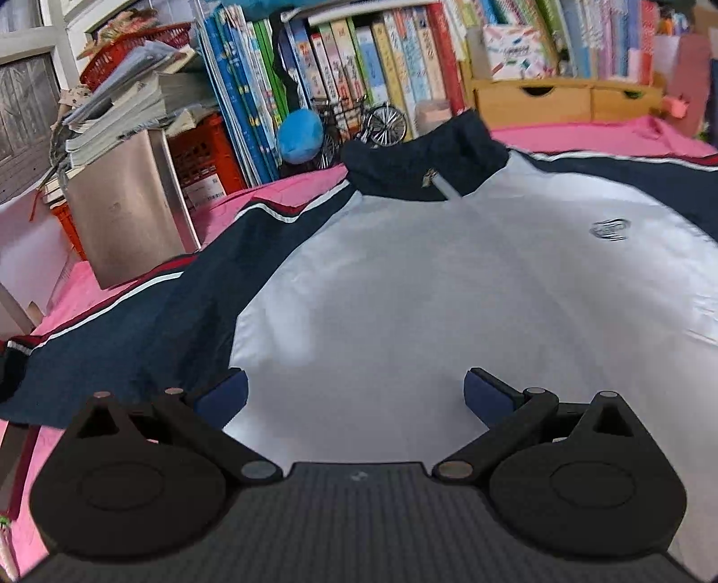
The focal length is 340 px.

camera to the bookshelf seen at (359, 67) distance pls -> 41.7 cm
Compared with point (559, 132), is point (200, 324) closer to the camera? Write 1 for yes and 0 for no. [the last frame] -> 1
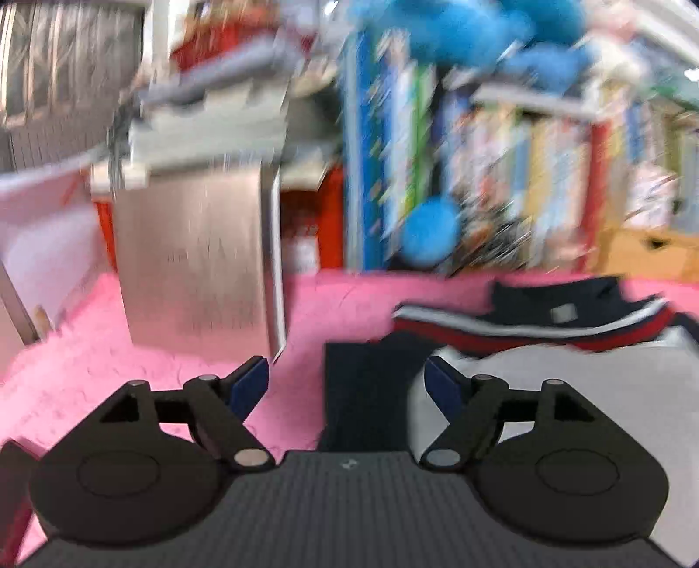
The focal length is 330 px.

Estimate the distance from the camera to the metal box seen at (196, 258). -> 24.1 cm
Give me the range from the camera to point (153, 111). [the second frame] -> 30.3 cm
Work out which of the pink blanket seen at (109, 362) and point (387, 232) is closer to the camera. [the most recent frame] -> the pink blanket seen at (109, 362)
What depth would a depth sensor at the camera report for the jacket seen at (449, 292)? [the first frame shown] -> 19.9 cm
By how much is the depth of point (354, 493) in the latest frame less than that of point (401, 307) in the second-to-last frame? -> 15.1 cm
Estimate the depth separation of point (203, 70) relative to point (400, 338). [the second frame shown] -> 3.6 cm
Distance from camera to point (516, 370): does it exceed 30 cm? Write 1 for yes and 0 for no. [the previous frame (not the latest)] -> 0
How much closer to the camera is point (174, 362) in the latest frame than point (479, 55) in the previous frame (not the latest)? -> 13.4 cm
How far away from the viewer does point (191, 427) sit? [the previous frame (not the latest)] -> 7.1 cm
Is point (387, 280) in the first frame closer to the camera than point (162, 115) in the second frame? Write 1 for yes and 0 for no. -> 1
